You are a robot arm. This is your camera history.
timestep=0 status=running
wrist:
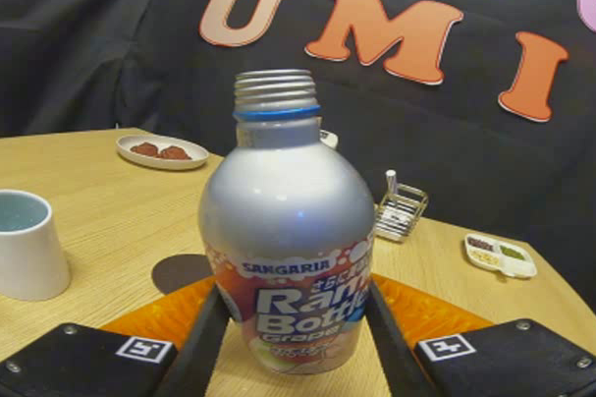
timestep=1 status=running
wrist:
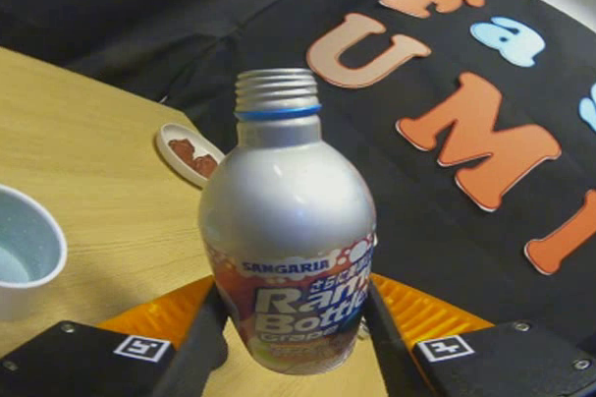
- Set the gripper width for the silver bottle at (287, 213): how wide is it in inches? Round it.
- approximately 2 in
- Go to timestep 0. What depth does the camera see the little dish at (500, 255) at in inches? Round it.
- approximately 19 in
